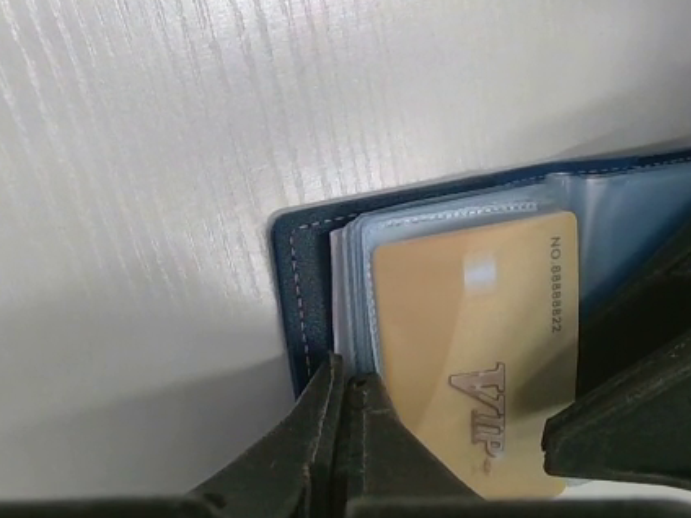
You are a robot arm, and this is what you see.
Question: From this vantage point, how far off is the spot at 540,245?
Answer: The camera sees the spot at 540,245 at a depth of 0.149 m.

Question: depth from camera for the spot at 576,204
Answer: The estimated depth of the spot at 576,204 from the camera is 0.156 m.

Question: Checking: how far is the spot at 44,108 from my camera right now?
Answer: The z-distance from the camera to the spot at 44,108 is 0.115 m.

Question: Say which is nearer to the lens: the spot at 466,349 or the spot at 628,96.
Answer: Between the spot at 466,349 and the spot at 628,96, the one that comes first in depth is the spot at 466,349.

